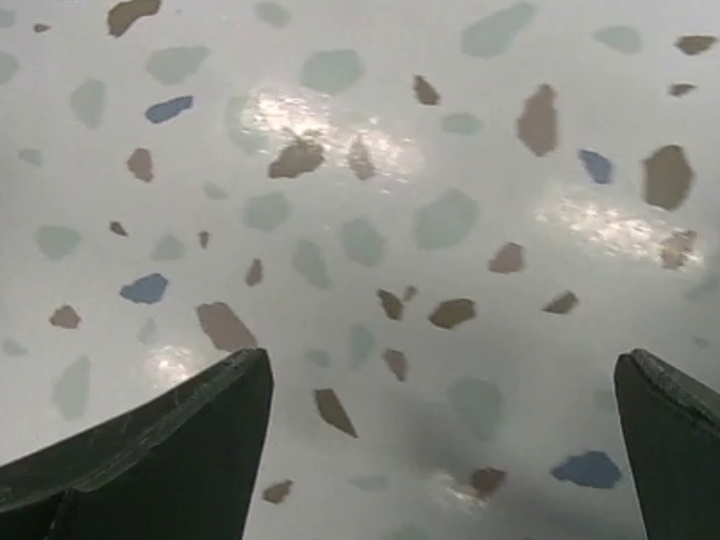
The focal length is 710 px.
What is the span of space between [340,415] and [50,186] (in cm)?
12.1

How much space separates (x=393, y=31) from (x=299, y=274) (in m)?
0.080

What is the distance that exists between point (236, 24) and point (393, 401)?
128 millimetres

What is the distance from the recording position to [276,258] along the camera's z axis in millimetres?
223

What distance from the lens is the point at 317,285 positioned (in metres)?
0.220

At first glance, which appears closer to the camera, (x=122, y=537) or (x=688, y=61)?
(x=122, y=537)

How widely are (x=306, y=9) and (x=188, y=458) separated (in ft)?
0.524

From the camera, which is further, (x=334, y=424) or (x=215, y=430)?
(x=334, y=424)

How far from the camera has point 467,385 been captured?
20.8cm

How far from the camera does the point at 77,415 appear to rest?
0.238 m

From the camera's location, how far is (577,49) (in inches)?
8.00

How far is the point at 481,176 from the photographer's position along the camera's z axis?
0.209 meters

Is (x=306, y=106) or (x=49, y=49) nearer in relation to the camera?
(x=306, y=106)

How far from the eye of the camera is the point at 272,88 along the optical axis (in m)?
0.225

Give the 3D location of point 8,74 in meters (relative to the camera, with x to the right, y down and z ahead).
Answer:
(-0.115, -0.065, 0.248)

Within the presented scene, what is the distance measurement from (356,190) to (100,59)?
9.6 centimetres

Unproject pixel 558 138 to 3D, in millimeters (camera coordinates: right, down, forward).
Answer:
(59, -39, 204)

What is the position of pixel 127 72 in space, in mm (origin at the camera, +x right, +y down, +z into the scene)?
(-74, -63, 237)

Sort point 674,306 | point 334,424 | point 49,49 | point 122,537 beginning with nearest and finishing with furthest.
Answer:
point 122,537 → point 674,306 → point 334,424 → point 49,49

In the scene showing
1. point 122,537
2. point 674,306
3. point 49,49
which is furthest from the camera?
point 49,49

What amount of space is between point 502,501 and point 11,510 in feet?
0.527

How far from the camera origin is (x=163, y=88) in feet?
0.768

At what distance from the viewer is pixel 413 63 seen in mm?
215
